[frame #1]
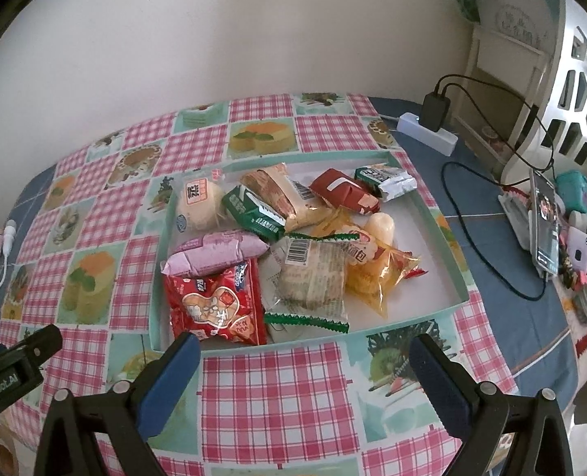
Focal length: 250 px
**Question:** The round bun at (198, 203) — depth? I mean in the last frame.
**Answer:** Roughly 24.6 cm.

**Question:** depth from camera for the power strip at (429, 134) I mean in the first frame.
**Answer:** Roughly 37.4 cm.

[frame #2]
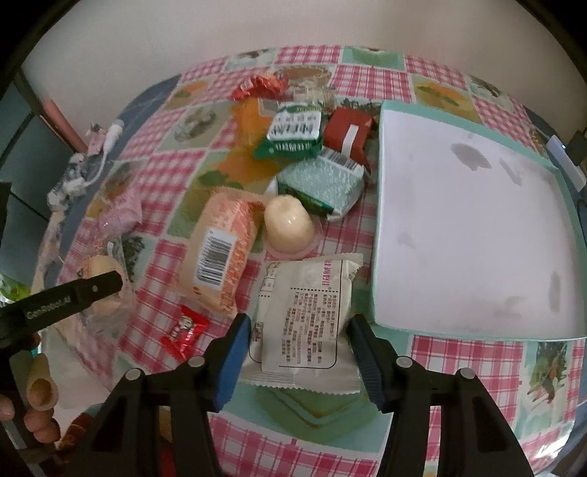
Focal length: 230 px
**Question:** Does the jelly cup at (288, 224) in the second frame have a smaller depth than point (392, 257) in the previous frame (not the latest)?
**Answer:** Yes.

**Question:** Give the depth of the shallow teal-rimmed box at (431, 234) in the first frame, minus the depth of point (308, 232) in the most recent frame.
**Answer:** 8.6 cm.

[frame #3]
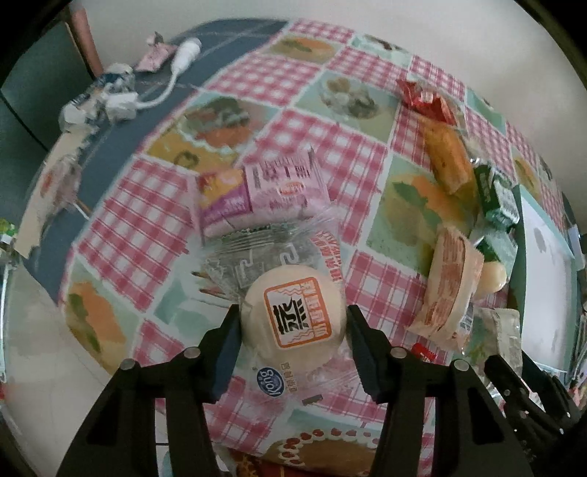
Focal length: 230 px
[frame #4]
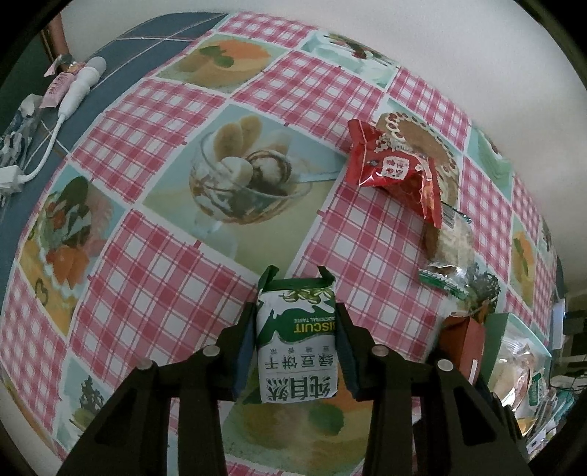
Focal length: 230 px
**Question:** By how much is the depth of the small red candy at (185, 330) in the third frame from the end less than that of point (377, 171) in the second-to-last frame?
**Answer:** 4.9 cm.

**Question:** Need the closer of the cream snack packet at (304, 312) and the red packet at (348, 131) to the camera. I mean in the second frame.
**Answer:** The cream snack packet.

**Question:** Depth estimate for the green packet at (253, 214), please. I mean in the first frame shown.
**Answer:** Roughly 21.3 cm.

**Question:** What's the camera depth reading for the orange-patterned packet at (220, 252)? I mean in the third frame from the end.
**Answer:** Roughly 14.6 cm.

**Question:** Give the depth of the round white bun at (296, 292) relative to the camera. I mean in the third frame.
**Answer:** Roughly 9.6 cm.

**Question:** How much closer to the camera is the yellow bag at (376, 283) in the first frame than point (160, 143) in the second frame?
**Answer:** 8.6 cm.

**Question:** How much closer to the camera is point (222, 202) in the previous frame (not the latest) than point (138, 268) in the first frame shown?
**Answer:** 11.4 cm.

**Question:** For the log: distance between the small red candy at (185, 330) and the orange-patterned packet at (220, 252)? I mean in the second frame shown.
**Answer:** Roughly 6.4 cm.

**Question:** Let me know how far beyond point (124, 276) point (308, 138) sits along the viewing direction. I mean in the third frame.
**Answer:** Roughly 5.0 cm.

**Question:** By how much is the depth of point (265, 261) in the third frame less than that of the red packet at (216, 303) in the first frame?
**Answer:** 7.5 cm.

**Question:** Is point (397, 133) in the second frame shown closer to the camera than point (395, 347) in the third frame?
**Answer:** No.

